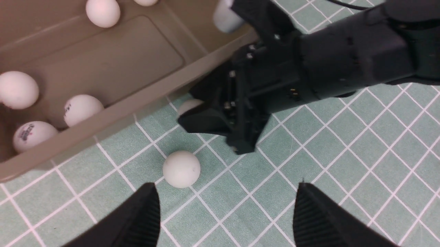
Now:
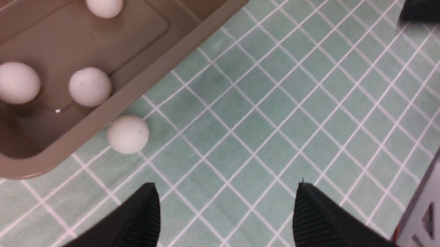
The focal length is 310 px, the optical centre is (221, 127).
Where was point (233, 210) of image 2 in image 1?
out of view
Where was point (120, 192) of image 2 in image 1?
out of view
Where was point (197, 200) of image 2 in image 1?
out of view
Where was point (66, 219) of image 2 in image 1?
out of view
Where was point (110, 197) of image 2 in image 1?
out of view
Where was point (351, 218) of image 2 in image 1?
on the gripper
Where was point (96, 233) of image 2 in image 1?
on the gripper
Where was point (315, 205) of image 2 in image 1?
on the gripper
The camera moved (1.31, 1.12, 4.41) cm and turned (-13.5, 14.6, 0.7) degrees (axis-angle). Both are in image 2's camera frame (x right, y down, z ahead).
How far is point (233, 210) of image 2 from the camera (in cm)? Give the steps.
Match in image 1: out of view, so can't triangulate
Depth by eye ≈ 32.8 cm
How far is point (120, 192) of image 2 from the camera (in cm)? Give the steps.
Match in image 1: out of view, so can't triangulate
Depth by eye ≈ 28.3 cm
